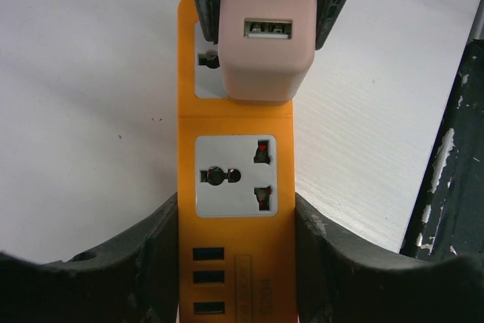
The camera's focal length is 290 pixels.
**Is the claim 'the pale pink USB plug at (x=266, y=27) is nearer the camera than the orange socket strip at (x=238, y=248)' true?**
yes

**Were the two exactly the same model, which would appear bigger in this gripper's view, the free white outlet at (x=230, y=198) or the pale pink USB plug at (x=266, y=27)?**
the pale pink USB plug

